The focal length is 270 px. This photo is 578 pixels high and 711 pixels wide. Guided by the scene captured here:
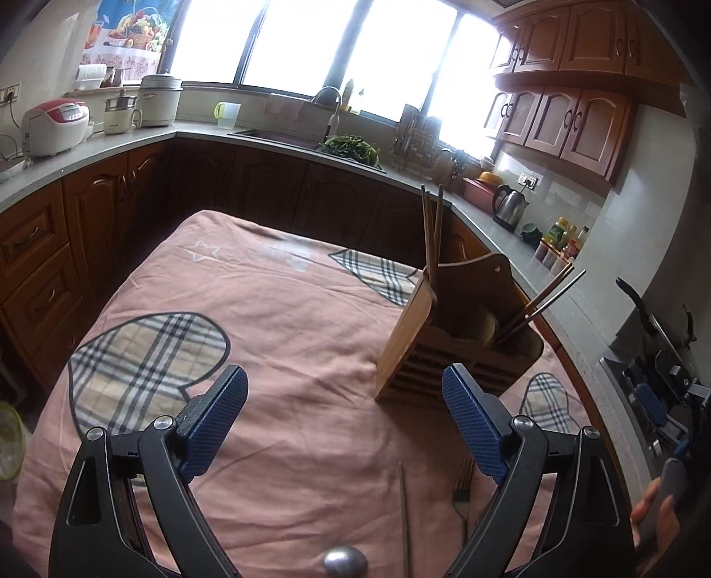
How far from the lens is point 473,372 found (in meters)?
0.250

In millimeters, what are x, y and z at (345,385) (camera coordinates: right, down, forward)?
(4, 103, 292)

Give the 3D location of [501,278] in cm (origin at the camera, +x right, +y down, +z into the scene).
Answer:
(17.1, -1.5, 25.8)

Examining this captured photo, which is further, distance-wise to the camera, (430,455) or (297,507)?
(430,455)

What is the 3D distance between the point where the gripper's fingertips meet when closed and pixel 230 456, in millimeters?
150

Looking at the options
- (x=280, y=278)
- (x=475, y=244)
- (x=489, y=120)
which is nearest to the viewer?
(x=280, y=278)

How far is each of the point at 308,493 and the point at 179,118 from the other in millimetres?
2156

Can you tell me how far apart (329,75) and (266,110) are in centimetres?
51.0

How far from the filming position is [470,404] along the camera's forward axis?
85mm

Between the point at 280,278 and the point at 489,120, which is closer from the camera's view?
the point at 280,278

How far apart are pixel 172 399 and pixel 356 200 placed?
1.200m

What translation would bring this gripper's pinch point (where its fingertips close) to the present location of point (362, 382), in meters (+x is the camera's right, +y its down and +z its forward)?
(0.023, 0.069, 0.172)

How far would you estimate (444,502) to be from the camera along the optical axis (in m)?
0.200

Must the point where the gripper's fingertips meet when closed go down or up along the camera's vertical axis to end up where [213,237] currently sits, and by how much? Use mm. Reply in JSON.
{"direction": "up", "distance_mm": 131}

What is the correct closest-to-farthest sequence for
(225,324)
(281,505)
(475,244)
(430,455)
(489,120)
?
(281,505)
(430,455)
(225,324)
(475,244)
(489,120)

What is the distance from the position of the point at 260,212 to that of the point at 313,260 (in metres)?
0.948

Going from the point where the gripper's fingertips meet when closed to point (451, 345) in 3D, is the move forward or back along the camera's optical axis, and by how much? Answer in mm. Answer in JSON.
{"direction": "forward", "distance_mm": 103}

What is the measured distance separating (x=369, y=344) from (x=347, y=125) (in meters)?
1.590

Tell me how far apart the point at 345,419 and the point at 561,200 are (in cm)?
155.9

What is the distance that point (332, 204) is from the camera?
49.99 inches

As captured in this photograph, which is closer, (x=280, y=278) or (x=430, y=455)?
(x=430, y=455)

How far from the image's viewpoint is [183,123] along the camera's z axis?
1.221 m

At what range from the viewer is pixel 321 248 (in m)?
0.527

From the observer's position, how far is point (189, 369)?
0.238 metres

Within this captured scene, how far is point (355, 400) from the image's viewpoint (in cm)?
28.0

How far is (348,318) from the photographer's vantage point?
0.384m

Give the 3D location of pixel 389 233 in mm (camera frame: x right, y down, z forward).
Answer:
(236, -293, 1349)
